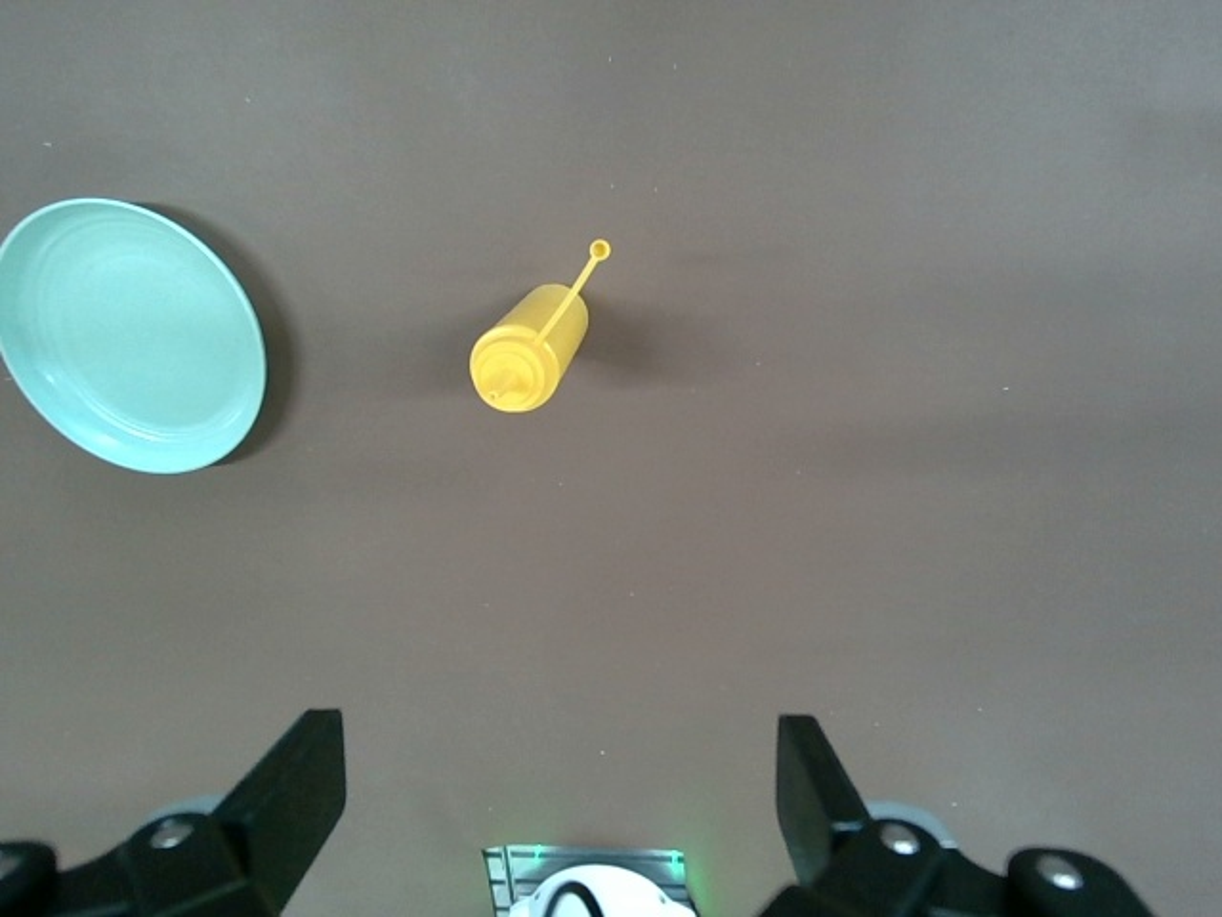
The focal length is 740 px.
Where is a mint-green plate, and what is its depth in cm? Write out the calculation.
Pixel: (128, 329)
Endpoints: (132, 205), (132, 469)
Apparent size = 469 − 205 = 264 px
Real size ≈ 19.9 cm
Depth = focal length × real size / apparent size = 740 × 19.9 / 264 = 55.8 cm
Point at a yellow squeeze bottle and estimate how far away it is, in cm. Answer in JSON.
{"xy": [524, 354], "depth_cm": 37.5}
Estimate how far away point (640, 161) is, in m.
0.47
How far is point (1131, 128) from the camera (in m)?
0.45
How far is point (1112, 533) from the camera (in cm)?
54.5
